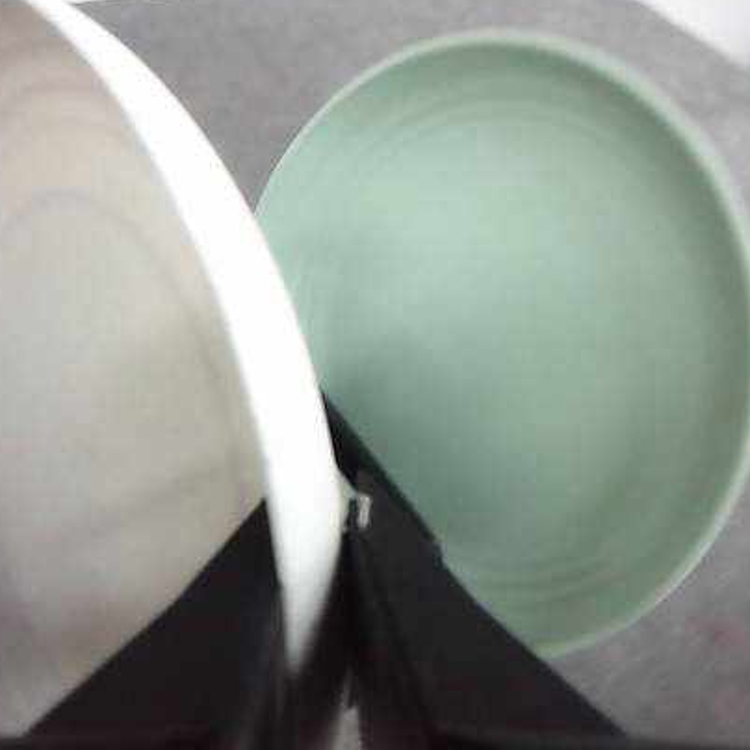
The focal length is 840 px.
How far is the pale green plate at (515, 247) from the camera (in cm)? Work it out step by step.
Real size ≈ 19.4 cm
Edge pixels: (377, 68), (710, 542)
Apparent size = √((710 - 377)² + (542 - 68)²) = 579 px
Depth = focal length · real size / apparent size = 840 · 19.4 / 579 = 28.1 cm
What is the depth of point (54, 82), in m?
0.15
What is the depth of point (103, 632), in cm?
17.5
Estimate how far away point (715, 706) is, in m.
0.33
